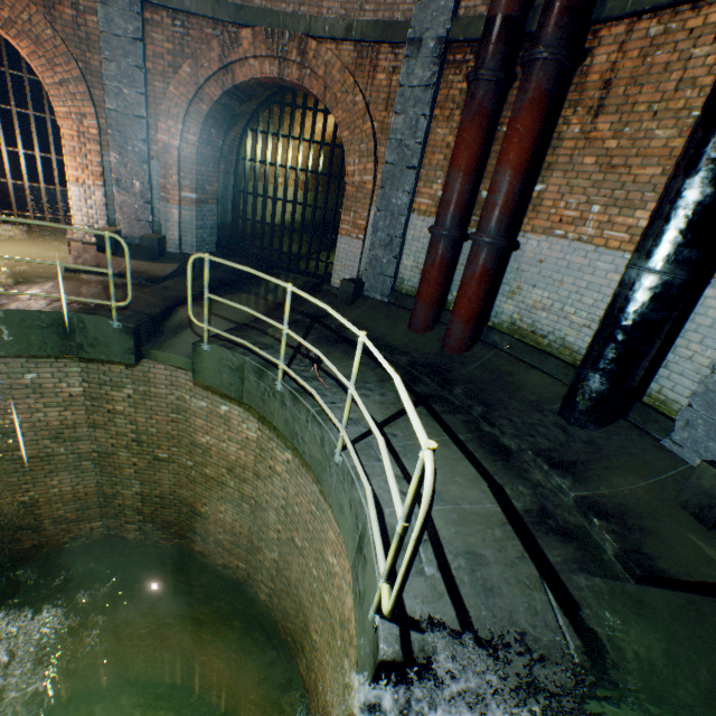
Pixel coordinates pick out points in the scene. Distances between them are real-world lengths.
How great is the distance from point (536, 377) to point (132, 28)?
355 inches

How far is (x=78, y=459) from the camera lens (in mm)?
6473

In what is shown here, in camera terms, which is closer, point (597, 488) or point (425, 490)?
point (425, 490)

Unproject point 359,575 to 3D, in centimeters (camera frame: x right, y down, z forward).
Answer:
(1, 170, 280)

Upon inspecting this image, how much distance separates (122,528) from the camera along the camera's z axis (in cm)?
730

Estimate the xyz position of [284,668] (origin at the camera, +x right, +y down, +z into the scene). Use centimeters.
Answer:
(-134, 568, 655)

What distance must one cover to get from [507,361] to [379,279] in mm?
2959

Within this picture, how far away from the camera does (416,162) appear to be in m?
6.16

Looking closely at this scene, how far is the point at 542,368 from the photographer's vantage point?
5215 mm

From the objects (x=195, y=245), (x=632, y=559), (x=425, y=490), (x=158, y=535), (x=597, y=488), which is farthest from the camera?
(x=195, y=245)

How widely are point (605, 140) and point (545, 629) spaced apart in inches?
207

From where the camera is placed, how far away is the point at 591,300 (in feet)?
15.4

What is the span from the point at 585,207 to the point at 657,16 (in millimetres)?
1971

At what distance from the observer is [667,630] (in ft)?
8.03

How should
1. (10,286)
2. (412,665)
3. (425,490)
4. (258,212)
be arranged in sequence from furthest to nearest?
1. (258,212)
2. (10,286)
3. (412,665)
4. (425,490)

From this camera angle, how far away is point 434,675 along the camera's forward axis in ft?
6.81

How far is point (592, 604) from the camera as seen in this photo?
98.6 inches

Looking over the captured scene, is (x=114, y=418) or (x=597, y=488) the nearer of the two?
(x=597, y=488)

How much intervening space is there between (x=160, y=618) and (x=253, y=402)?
289 inches

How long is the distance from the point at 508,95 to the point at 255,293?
602 cm

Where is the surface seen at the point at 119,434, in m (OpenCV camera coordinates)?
(-4.25, 1.36, 6.37)

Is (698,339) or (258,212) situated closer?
(698,339)

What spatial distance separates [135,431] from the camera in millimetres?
6348
